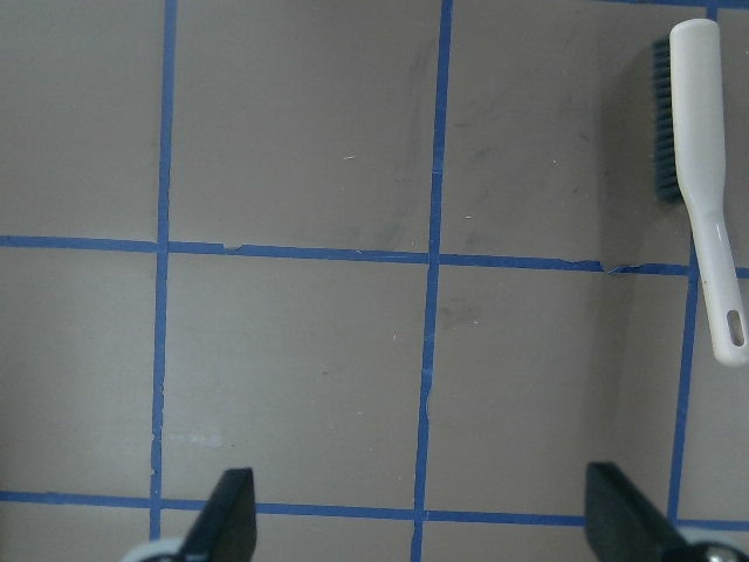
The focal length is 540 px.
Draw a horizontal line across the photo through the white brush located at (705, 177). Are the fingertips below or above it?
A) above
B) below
B
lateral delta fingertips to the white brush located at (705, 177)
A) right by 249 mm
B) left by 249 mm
A
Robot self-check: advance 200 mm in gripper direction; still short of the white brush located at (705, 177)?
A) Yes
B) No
A
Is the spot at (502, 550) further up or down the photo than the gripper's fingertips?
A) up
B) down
B
